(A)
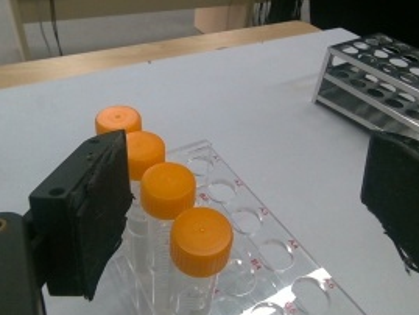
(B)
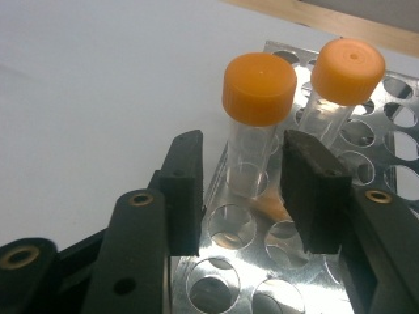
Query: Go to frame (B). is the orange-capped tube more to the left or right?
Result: Right
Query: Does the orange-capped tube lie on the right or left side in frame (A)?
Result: Left
